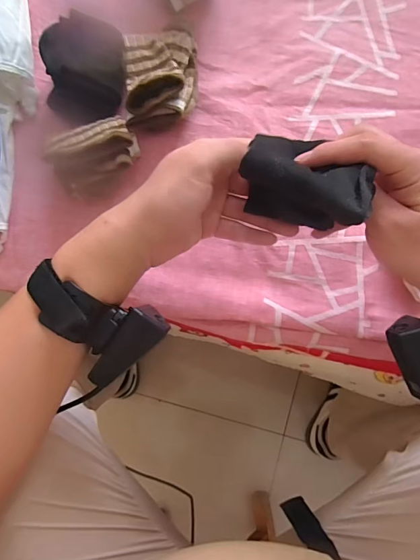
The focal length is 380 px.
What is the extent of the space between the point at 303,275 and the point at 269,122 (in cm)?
17.0

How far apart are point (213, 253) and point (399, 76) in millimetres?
280

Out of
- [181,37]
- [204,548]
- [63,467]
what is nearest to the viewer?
[204,548]

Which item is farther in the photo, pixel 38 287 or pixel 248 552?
pixel 248 552

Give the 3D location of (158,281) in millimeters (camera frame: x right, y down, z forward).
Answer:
(-54, 2, 391)

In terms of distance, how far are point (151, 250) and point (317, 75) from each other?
28.9 centimetres

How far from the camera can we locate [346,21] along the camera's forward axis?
1.385ft

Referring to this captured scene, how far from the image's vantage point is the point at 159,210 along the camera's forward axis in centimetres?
26.2

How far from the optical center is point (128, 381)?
78.7 cm

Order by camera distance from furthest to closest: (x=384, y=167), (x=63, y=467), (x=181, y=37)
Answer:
(x=181, y=37)
(x=63, y=467)
(x=384, y=167)

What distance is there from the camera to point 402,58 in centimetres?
41.0

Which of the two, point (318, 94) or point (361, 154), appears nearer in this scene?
point (361, 154)

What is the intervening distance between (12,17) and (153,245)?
313 millimetres

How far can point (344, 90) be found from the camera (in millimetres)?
413

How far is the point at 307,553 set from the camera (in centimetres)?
34.1

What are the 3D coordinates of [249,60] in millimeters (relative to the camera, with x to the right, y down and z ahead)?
(44, -247, 422)

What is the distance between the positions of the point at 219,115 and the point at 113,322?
0.260 meters

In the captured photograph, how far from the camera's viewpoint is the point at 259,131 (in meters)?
0.405

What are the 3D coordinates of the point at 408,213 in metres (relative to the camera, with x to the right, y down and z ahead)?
(0.139, -0.047, 0.263)

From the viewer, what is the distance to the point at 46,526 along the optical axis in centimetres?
34.1

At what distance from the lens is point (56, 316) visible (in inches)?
10.11

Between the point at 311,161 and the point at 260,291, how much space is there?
155mm

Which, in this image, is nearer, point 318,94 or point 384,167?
point 384,167
